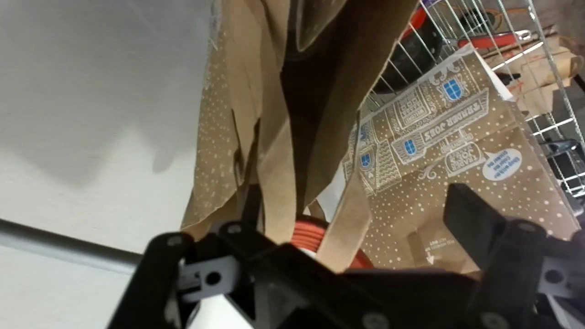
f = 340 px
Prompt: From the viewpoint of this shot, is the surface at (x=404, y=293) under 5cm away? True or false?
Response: False.

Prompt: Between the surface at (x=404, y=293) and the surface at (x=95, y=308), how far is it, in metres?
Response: 0.400

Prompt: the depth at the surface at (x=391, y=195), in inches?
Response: 23.2

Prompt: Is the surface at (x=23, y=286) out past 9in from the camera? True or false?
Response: True.

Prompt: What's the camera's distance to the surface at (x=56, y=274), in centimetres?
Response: 34.8

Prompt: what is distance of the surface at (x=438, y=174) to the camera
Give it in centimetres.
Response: 54.6

